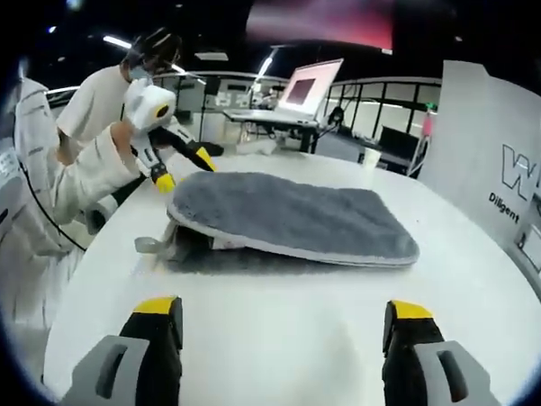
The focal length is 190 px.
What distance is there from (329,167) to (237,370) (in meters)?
0.60

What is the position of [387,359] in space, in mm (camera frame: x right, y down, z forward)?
(55, 74, 54)

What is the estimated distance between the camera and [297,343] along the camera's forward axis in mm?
116

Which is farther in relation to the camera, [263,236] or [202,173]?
[202,173]

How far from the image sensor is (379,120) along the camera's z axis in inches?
143.63

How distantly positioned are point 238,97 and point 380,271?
6811 mm

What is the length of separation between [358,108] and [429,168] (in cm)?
320.6

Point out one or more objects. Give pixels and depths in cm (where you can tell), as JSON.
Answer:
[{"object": "small loop tag", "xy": [150, 246], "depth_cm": 15.4}, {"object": "laptop", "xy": [307, 91], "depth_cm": 59.7}, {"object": "bare bench", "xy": [276, 351], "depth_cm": 10.9}, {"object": "white sleeve", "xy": [77, 184]}]

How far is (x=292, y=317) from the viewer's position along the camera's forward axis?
0.454ft

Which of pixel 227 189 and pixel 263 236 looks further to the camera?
pixel 227 189

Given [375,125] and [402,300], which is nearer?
[402,300]

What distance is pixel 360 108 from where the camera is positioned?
14.067 ft

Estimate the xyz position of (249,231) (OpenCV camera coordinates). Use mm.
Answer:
(-19, 26, 172)

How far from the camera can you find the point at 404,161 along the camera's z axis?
7.099ft

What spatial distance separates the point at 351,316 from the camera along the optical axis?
0.14 metres

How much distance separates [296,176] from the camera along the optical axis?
45.4 centimetres

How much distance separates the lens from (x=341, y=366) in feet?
0.32

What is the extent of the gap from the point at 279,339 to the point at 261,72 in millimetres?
6583
